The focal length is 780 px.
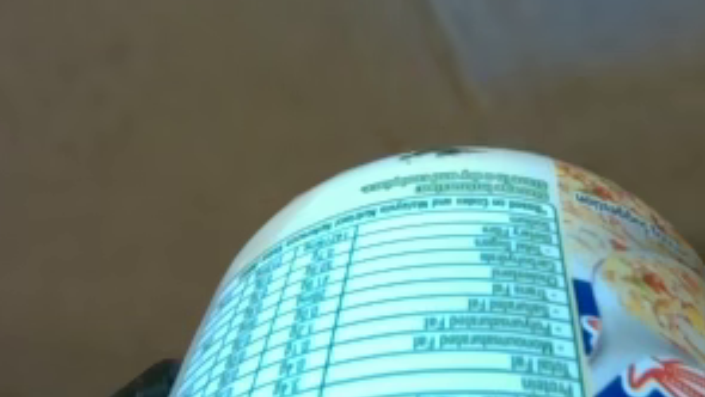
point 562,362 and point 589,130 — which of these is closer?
point 562,362

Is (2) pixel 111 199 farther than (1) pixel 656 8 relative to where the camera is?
Yes

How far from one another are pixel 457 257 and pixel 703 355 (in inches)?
1.00

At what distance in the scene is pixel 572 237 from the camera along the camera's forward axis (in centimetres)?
7.7

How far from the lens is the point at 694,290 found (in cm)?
8.0

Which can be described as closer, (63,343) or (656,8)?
(656,8)

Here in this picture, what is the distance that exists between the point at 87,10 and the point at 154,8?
25mm

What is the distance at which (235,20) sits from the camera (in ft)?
0.696

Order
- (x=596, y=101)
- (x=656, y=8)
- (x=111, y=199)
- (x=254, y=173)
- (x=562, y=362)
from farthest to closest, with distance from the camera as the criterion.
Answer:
(x=111, y=199)
(x=254, y=173)
(x=596, y=101)
(x=656, y=8)
(x=562, y=362)

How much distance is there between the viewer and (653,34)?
0.161 metres

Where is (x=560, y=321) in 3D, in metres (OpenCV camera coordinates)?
(0.019, 0.011, 0.068)

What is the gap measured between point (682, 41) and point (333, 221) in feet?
0.365

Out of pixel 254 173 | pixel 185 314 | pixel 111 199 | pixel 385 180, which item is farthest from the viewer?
pixel 185 314

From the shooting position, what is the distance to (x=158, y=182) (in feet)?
0.890

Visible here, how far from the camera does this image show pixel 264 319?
0.079 meters

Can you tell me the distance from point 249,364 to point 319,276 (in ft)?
0.034

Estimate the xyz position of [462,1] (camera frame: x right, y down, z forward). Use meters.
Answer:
(0.026, -0.046, 0.178)

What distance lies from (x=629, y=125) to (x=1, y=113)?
0.214 metres

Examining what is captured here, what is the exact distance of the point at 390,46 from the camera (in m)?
0.195

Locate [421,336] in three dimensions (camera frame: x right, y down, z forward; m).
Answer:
(0.006, 0.012, 0.068)

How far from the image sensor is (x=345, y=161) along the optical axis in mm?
227

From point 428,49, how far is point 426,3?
0.041 ft

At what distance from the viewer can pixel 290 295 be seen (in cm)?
7.9
